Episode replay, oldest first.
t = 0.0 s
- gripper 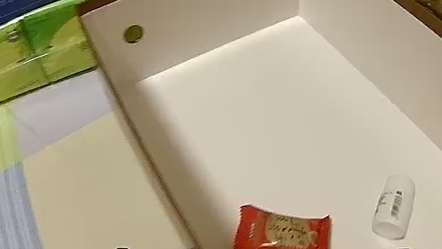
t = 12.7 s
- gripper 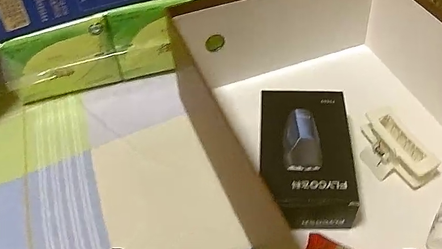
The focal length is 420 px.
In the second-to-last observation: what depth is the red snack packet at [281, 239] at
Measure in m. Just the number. 0.302
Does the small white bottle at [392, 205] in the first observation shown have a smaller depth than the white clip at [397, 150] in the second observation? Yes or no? yes
